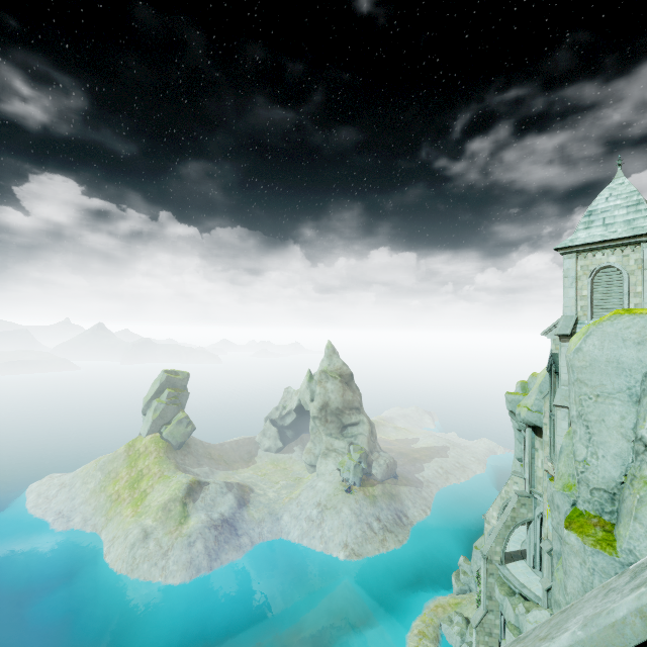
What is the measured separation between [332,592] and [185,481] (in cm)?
3110

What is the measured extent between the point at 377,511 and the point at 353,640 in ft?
68.6

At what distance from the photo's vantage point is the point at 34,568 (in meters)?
52.0

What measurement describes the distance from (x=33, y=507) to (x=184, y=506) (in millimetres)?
34291

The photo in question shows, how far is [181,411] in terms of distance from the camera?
250ft

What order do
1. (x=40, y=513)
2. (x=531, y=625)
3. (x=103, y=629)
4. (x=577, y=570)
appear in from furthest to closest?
1. (x=40, y=513)
2. (x=103, y=629)
3. (x=531, y=625)
4. (x=577, y=570)

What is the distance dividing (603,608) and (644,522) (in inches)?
179

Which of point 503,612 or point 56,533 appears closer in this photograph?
point 503,612

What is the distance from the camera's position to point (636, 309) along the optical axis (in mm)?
6273

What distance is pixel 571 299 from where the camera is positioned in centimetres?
2273

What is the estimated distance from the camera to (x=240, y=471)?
76875mm

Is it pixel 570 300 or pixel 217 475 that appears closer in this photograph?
pixel 570 300

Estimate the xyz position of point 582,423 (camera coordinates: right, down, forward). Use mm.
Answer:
(5364, 2060, 6691)

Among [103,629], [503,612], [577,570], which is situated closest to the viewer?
[577,570]

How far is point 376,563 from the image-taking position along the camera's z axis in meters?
51.8

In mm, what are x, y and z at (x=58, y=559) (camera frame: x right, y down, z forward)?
(-43912, 39061, 53531)

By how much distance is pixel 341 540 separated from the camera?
5400 cm

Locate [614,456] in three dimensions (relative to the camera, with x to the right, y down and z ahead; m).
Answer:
(5.50, 2.52, 6.12)

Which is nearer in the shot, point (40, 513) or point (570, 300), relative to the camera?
point (570, 300)

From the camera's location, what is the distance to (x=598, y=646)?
2199 millimetres

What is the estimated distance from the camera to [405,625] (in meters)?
40.6

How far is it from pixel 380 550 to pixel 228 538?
25.1 m

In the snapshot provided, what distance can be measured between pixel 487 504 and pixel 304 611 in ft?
156
